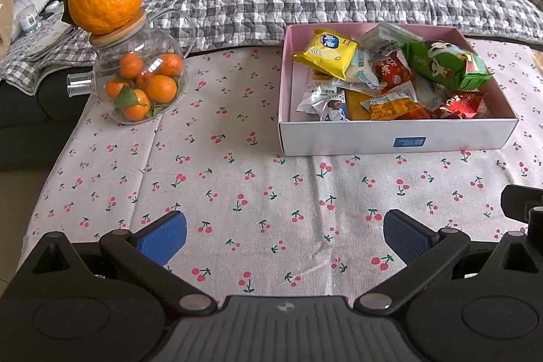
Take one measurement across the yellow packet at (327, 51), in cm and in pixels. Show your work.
Real span ≈ 5.2 cm
Opposite edges: (308, 44), (351, 61)
Span in the image = √((351 − 308)² + (61 − 44)²) = 46 px
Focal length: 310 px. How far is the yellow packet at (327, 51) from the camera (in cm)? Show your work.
Depth = focal length × real span ÷ span in the image = 310 × 5.2 ÷ 46 = 35.0 cm
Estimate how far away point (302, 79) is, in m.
0.385
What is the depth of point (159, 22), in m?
0.431
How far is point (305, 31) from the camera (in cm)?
40.5
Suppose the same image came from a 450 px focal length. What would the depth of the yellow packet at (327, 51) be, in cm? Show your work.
Depth = focal length × real span ÷ span in the image = 450 × 5.2 ÷ 46 = 50.9 cm
